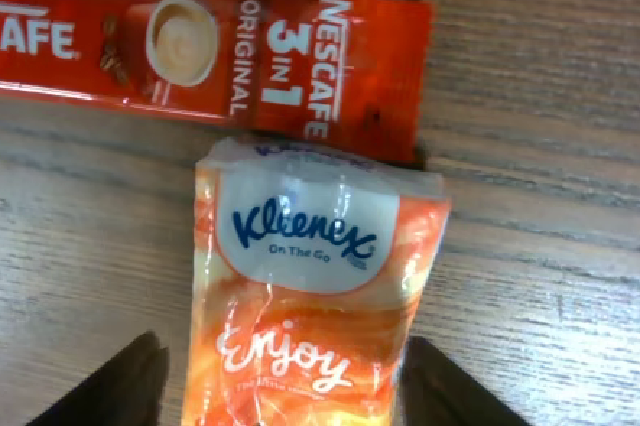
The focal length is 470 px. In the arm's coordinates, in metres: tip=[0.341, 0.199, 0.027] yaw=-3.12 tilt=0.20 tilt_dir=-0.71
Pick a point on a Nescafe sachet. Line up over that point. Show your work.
Nescafe sachet: at (127, 36)
Spot straight below the gripper: (285, 336)
Gap right in the picture ≈ -0.040 m
Gap up in the picture ≈ 0.063 m
Picture right, in the arm's axes = (cos(yaw), sin(yaw)) = (cos(-3.12), sin(-3.12)) = (-1.000, -0.022)
Picture up, in the arm's axes = (-sin(yaw), cos(yaw)) = (0.022, -1.000)
Move = gap right × picture right + gap up × picture up = -0.040 × (-1.000, -0.022) + 0.063 × (0.022, -1.000) = (0.041, -0.062) m
Target = tip + move = (0.341, 0.199) + (0.041, -0.062) = (0.382, 0.137) m
Distance to move = √(0.041² + (-0.062)²) = 0.074 m
Already lined up (within 0.02 m)? 0.074 ≥ 0.02, so no
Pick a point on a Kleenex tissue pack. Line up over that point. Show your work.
Kleenex tissue pack: at (321, 311)
Spot straight below the gripper: (285, 336)
Gap right in the picture ≈ 0.008 m
Gap up in the picture ≈ 0.007 m
Picture right, in the arm's axes = (cos(yaw), sin(yaw)) = (cos(-3.12), sin(-3.12)) = (-1.000, -0.022)
Picture up, in the arm's axes = (-sin(yaw), cos(yaw)) = (0.022, -1.000)
Move = gap right × picture right + gap up × picture up = 0.008 × (-1.000, -0.022) + 0.007 × (0.022, -1.000) = (-0.008, -0.007) m
Target = tip + move = (0.341, 0.199) + (-0.008, -0.007) = (0.333, 0.192) m
Distance to move = √((-0.008)² + (-0.007)²) = 0.011 m
Already lined up (within 0.02 m)? 0.011 < 0.02, so yes
